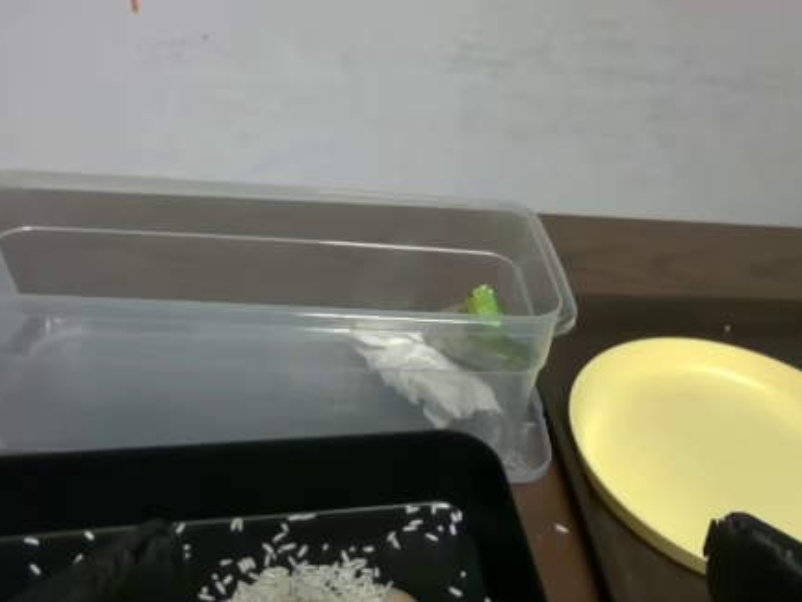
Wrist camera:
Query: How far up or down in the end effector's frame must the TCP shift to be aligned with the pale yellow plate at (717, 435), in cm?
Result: 13.5 centimeters down
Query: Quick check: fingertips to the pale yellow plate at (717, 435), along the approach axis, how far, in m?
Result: 0.219 meters
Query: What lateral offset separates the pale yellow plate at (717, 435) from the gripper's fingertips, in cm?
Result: 16.1 centimeters to the right
